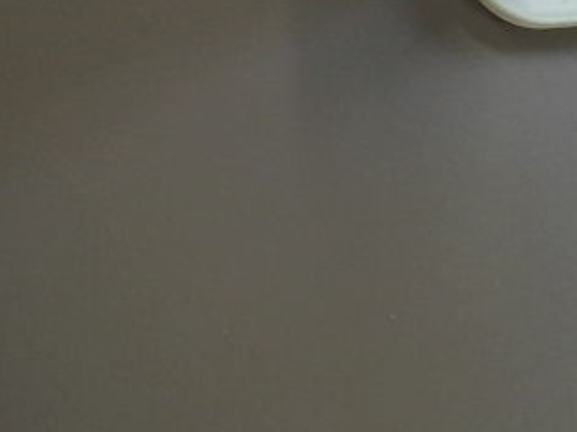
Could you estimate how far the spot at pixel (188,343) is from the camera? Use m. 0.341
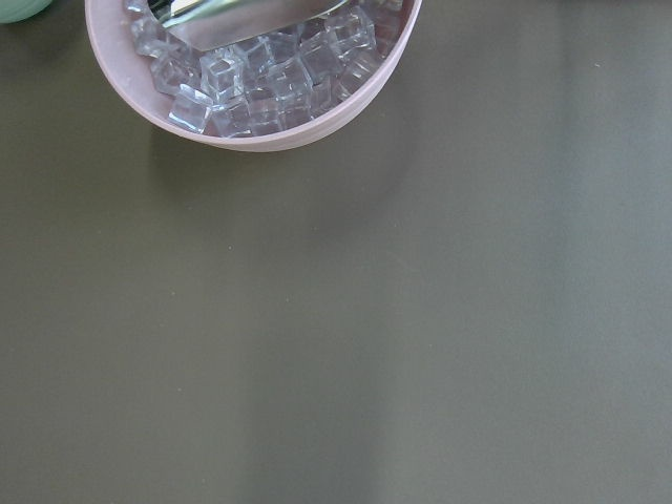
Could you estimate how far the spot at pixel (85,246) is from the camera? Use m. 0.373
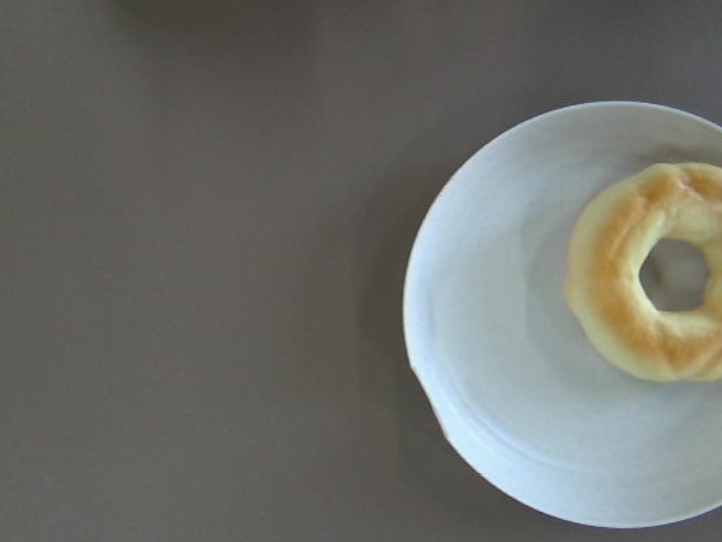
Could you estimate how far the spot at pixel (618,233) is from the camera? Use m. 0.296
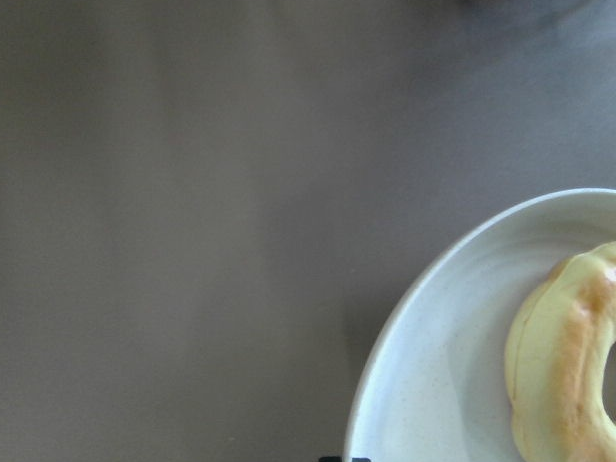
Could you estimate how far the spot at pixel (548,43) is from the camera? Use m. 0.222
